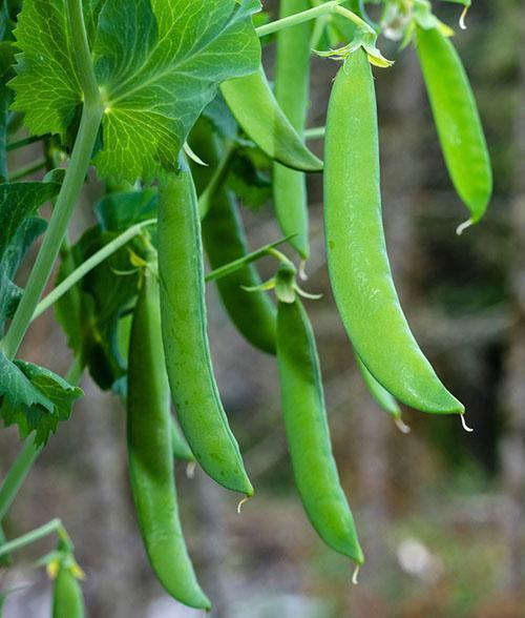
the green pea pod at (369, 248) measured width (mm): 12
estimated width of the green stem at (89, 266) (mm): 3
